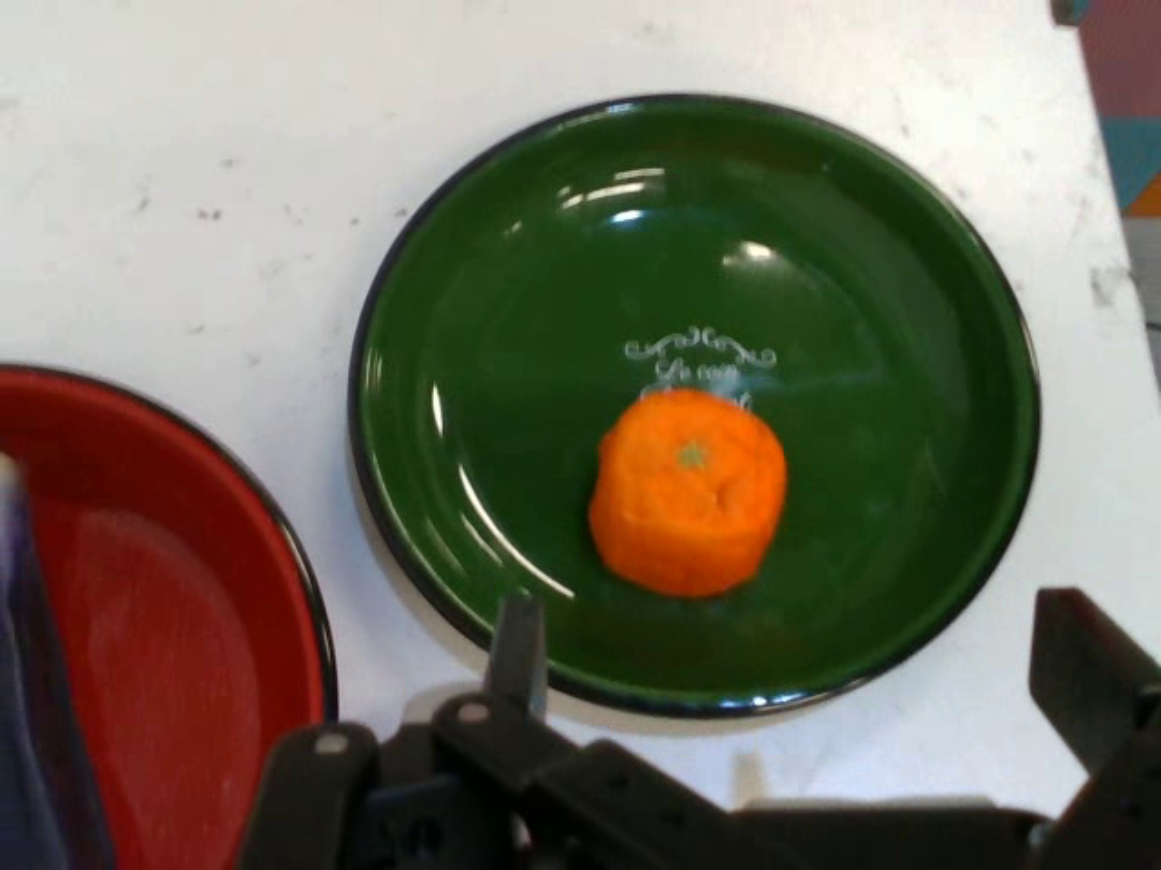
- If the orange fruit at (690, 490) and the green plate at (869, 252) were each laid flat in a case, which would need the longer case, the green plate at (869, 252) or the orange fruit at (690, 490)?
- The green plate
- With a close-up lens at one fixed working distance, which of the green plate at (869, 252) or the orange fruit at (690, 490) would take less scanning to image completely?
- The orange fruit
